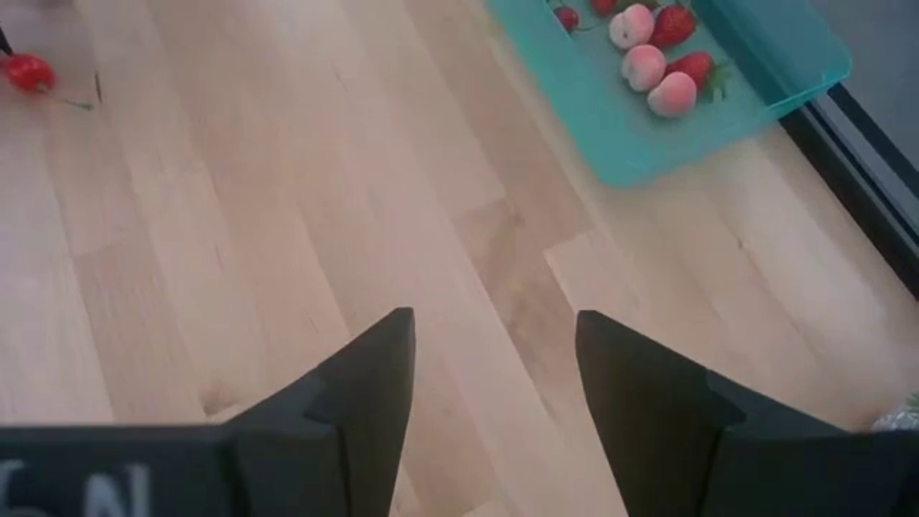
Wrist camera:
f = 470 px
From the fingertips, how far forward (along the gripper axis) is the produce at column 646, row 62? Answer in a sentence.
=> Projected onto the approach axis, the distance from the fingertips to the produce at column 646, row 62 comes to 29.2 centimeters.
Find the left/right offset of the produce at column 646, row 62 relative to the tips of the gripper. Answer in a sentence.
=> With respect to the gripper tips, the lateral displacement of the produce at column 646, row 62 is 13.3 centimeters to the right.
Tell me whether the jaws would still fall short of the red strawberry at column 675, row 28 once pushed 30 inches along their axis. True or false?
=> false
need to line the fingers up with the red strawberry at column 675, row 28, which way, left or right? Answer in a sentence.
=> With respect to the fingers, the red strawberry at column 675, row 28 is located on the right.
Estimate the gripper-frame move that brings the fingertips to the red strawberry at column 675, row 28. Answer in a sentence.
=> In the end effector's own frame, reaching the red strawberry at column 675, row 28 takes a move of 16.5 centimeters to the right, 9.8 centimeters up and 32.3 centimeters forward.
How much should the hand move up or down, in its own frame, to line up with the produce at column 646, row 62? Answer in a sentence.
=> The up/down offset of the produce at column 646, row 62 from the tool axis, in the gripper's frame, is 7.1 centimeters up.
